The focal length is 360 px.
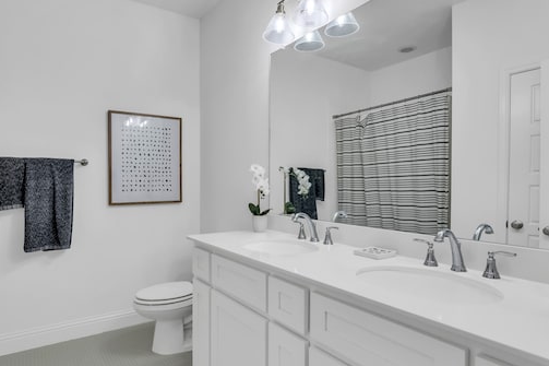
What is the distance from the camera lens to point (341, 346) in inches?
44.0

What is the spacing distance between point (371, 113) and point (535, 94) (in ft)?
2.18

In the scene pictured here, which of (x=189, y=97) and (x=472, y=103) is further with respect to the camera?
(x=189, y=97)

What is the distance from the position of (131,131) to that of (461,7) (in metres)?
2.37

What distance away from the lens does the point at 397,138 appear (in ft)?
5.36

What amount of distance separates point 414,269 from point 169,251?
7.32ft

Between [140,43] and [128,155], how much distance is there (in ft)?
3.03

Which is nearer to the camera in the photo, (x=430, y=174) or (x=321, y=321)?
(x=321, y=321)

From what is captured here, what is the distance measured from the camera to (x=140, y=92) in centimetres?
290

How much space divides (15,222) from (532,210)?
2.87 m

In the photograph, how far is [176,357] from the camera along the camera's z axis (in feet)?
7.85

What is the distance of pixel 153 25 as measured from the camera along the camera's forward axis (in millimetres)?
2946

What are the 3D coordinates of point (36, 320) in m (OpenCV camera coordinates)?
(-1.66, 0.96, 2.51)

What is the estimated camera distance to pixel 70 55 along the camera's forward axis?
260 cm

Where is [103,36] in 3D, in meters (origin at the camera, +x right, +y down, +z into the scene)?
(-1.32, -1.13, 2.72)

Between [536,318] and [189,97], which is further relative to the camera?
[189,97]

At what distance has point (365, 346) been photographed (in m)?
1.04

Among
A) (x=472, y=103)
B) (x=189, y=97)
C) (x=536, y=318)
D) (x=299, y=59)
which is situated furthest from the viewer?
(x=189, y=97)

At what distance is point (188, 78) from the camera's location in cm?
314

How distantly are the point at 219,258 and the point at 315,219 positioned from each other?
23.1 inches

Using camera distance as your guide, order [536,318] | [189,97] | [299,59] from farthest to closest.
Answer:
[189,97] → [299,59] → [536,318]

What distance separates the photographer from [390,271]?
4.54 ft

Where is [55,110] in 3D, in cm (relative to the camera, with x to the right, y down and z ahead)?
(-158, -52, 255)
